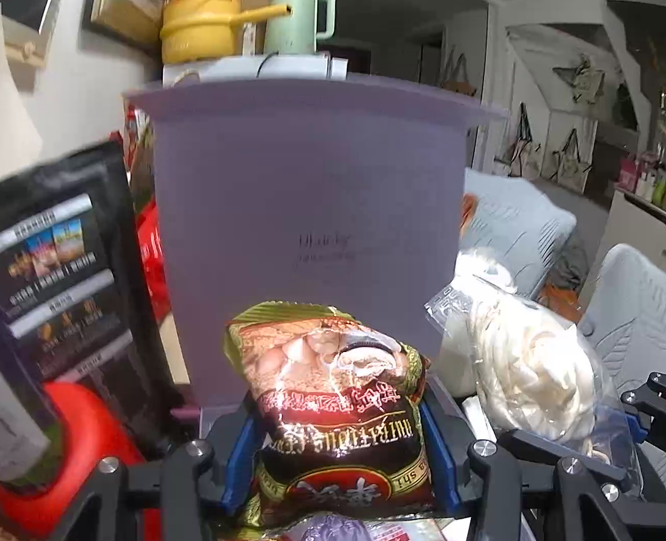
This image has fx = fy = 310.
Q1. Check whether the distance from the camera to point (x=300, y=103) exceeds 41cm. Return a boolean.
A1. false

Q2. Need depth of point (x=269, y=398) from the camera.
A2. 8.1cm

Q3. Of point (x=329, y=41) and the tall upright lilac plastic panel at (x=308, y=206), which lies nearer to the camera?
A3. the tall upright lilac plastic panel at (x=308, y=206)

